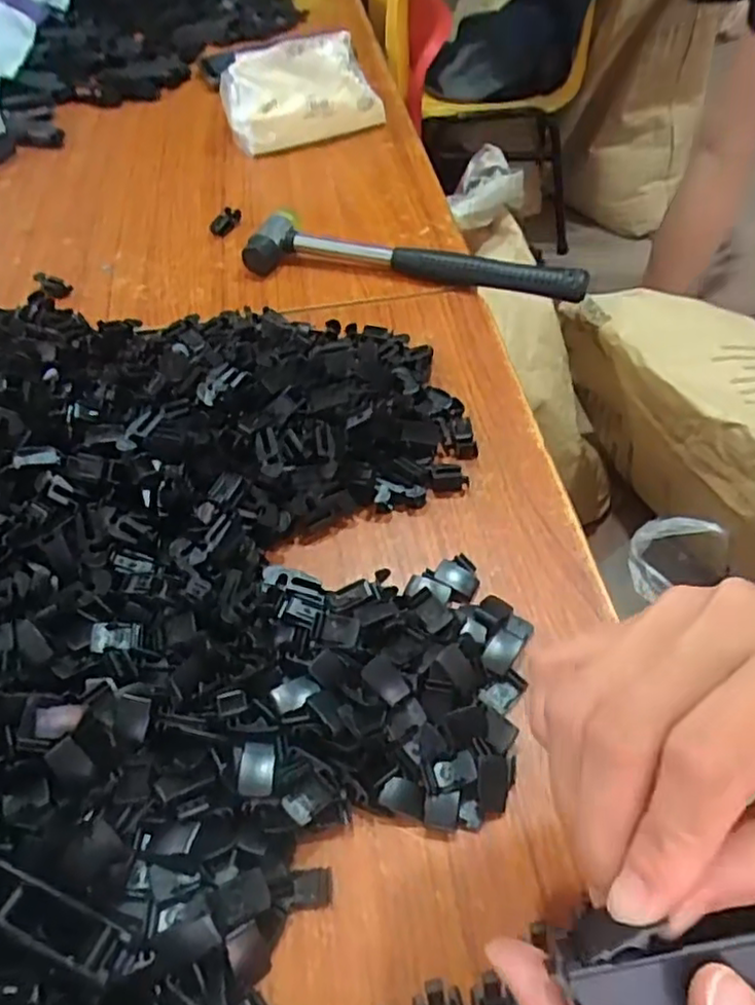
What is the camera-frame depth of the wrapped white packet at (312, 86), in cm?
62.6
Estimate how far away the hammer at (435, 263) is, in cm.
48.3
